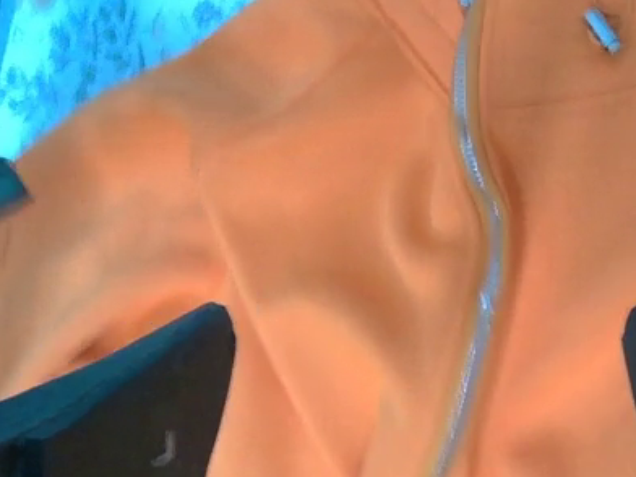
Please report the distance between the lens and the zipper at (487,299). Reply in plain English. 0.318 m.
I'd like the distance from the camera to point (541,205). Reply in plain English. About 0.306 m.
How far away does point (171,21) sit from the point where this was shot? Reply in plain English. I'd estimate 0.468 m.
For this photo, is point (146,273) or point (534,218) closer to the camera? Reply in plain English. Point (534,218) is closer.
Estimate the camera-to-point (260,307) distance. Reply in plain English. It's 0.357 m away.
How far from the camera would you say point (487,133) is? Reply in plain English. Around 0.319 m.
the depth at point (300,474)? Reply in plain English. Point (300,474) sits about 0.380 m away.
